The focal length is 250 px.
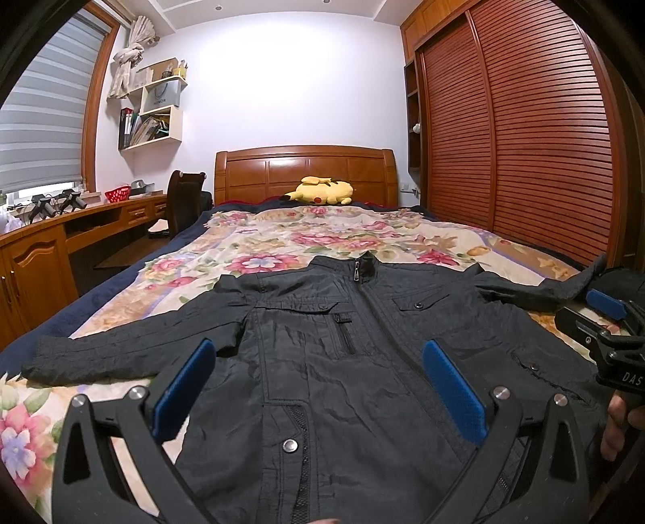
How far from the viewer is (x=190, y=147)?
172.3 cm

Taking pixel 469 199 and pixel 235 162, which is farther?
pixel 235 162

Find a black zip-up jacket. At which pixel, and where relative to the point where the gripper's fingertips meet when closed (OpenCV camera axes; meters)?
[334,346], offset (0.019, 0.074, 0.200)

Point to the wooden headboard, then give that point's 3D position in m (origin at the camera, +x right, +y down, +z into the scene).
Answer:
(306, 169), at (-0.114, -0.763, 1.825)

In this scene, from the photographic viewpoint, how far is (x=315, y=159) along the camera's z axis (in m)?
1.83

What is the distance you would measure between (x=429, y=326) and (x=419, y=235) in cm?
72.1

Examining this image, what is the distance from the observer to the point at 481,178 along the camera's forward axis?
3.451 feet

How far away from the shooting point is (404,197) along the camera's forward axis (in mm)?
2086

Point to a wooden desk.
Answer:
[48,246]

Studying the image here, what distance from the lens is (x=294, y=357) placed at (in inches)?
11.94

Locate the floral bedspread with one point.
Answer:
[281, 238]

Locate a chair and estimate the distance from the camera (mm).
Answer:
[184, 201], 1211 mm

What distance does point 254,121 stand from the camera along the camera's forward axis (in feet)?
5.70

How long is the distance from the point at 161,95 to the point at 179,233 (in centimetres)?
138.4

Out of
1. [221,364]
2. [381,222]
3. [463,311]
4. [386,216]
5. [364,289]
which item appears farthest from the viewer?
[386,216]

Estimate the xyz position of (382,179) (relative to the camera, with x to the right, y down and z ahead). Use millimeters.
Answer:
(508, -726, 1915)

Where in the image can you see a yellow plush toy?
(322,191)

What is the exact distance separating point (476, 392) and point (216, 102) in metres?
2.32

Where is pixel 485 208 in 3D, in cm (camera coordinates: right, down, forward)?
(85.4, -30.8, 105.7)

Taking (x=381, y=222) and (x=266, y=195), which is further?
(x=266, y=195)

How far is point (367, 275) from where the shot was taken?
56.0 cm

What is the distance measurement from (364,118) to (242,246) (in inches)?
65.31

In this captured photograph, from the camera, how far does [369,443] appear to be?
167 millimetres
